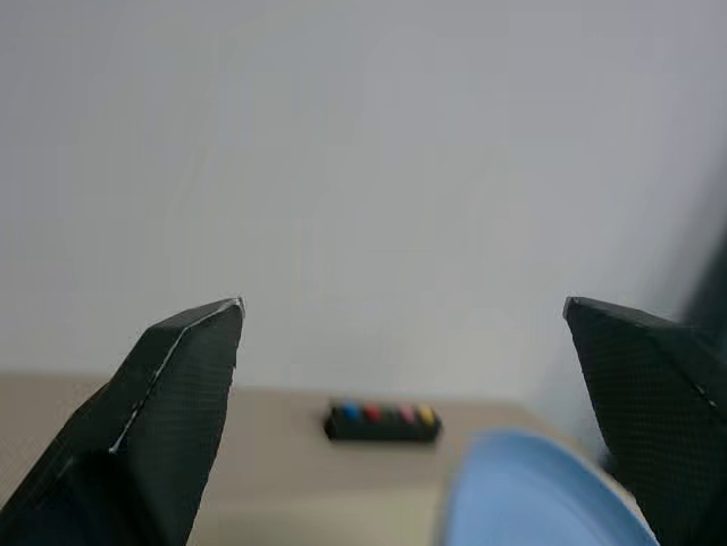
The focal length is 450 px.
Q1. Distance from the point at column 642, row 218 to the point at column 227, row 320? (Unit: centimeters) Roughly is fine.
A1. Around 93 cm

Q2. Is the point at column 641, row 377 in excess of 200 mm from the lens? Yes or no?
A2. No

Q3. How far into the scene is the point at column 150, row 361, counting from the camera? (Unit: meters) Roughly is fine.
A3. Around 0.07 m

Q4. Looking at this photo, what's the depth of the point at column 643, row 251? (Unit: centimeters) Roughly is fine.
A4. Around 86 cm

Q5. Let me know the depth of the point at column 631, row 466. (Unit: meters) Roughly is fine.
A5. Around 0.08 m

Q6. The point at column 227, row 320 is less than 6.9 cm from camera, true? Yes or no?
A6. No

